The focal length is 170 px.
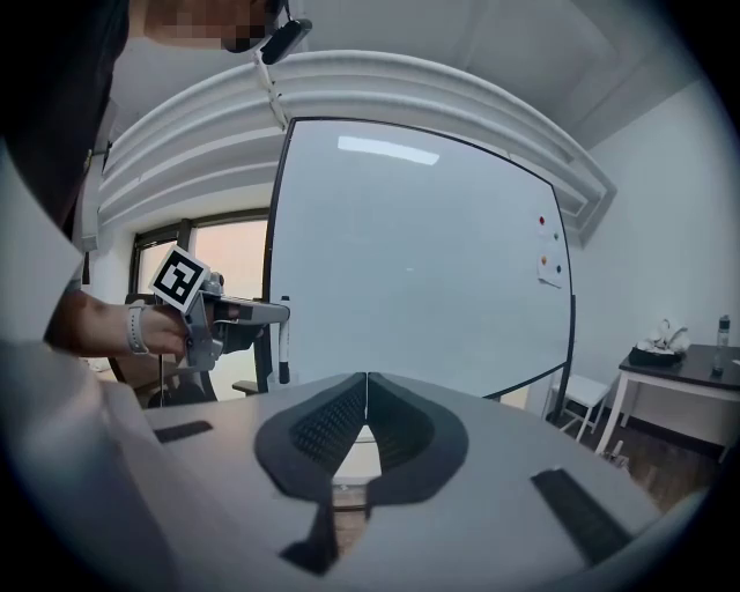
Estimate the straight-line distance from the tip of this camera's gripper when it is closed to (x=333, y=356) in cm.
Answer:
31.3

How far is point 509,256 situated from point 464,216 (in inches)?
8.23

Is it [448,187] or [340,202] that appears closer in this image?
[340,202]

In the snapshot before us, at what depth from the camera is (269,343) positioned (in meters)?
0.367

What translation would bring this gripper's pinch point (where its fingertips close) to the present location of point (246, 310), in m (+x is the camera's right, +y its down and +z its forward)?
(-0.162, -0.026, 0.100)

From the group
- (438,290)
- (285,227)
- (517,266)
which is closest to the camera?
(285,227)

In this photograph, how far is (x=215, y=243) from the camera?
1132mm

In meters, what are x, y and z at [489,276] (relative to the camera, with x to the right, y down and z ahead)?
(0.356, -0.040, 0.468)

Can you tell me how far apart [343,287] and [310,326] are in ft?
0.395

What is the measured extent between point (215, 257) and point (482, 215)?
174.9 cm

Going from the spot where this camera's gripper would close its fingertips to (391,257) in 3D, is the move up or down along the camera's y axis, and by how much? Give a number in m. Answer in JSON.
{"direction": "up", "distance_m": 0.135}

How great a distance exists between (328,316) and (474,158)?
72.3cm

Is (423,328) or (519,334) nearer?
(423,328)

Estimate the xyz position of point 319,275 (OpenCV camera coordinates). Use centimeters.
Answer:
(-12.1, -3.4, 39.6)

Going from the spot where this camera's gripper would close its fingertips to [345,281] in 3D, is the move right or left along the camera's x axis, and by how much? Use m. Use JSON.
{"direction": "left", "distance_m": 0.055}

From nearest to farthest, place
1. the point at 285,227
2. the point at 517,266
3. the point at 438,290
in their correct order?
the point at 285,227 < the point at 438,290 < the point at 517,266

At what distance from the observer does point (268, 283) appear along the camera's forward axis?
0.376 m

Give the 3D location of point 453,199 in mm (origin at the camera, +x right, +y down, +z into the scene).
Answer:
(248, -274, 464)

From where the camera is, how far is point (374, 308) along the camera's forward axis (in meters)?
0.411

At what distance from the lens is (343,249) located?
1.338ft

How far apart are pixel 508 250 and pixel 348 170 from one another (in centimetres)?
55.5

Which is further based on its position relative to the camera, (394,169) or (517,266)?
(517,266)

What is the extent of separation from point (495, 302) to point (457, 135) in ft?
2.481

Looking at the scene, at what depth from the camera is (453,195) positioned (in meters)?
0.465

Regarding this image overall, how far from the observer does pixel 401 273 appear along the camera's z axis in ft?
1.399

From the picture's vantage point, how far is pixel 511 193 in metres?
0.509

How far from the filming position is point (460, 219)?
0.463 metres
